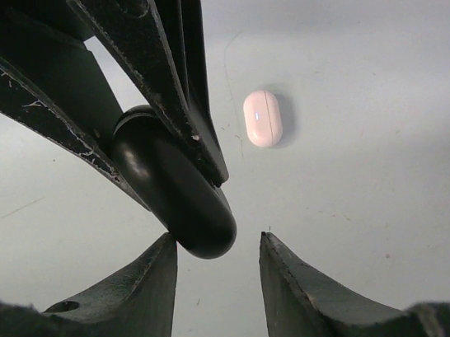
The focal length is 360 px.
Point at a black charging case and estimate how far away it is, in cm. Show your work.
Position in the image: (173, 189)
Edge pixels: (119, 124), (228, 249)
Size in the image = sqrt((228 - 119)**2 + (249 - 124)**2) = 166 px
Actual size ~ 6.2 cm
Depth = focal length * actual size / size in the image = 360 * 6.2 / 166 = 13.4 cm
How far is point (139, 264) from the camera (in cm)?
10.6
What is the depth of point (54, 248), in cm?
40.4
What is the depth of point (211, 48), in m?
0.441
